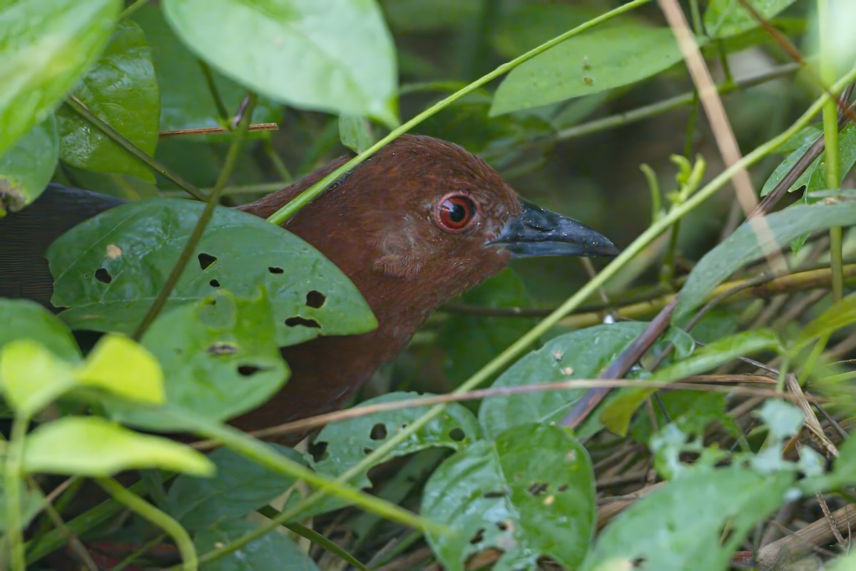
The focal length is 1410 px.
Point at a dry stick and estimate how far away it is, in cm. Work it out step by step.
Pixel: (620, 365)
Opposite edges: (568, 425), (677, 297)
Size in the image = √((677 − 568)² + (425 − 297)²) = 168 px
Physical size ≈ 3.6 cm
Distance = focal length × physical size / size in the image = 1410 × 3.6 / 168 = 30.2 cm
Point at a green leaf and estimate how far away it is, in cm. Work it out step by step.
Pixel: (222, 258)
Opposite edges: (48, 253), (359, 292)
Size in the image = √((359 − 48)² + (292 − 253)²) = 313 px
Physical size ≈ 6.4 cm
Distance = focal length × physical size / size in the image = 1410 × 6.4 / 313 = 28.8 cm
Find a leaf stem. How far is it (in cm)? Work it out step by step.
Pixel: (198, 223)
Opposite edges: (138, 340), (255, 97)
Size in the image = √((255 − 138)² + (340 − 97)²) = 270 px
Physical size ≈ 5.1 cm
Distance = focal length × physical size / size in the image = 1410 × 5.1 / 270 = 26.6 cm
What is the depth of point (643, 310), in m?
0.427
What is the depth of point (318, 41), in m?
0.230
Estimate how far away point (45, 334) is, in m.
0.240
